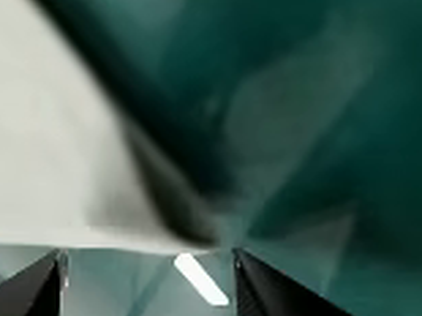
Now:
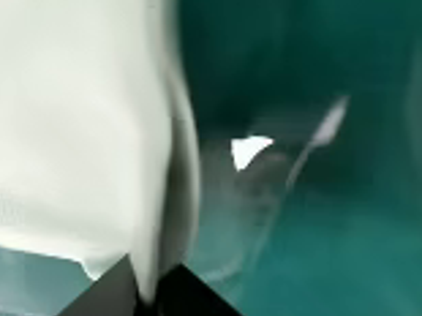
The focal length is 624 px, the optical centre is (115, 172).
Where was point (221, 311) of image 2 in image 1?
on the gripper
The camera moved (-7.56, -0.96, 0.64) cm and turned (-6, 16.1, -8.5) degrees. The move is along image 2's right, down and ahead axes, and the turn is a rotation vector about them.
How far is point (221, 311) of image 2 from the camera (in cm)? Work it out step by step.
In image 1: it moves with the camera, so can't triangulate
Estimated depth ≈ 12.6 cm
